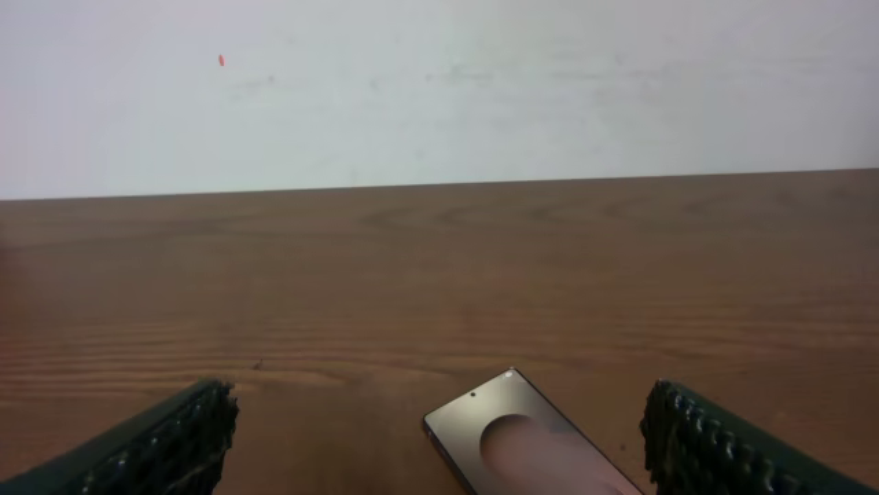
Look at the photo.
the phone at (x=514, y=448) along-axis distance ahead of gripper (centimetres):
11
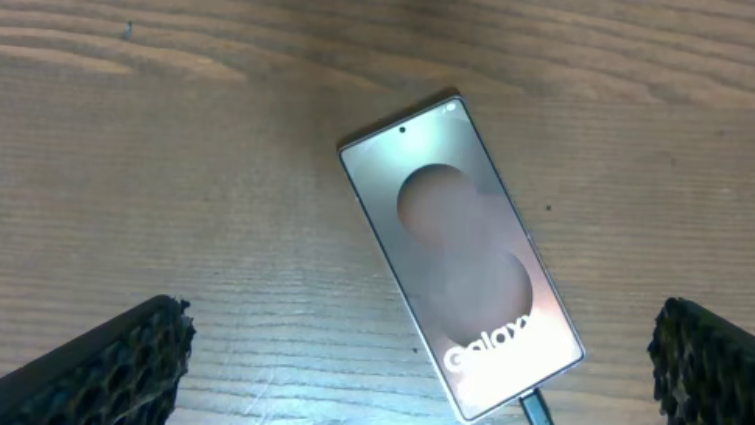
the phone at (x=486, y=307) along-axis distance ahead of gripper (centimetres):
14
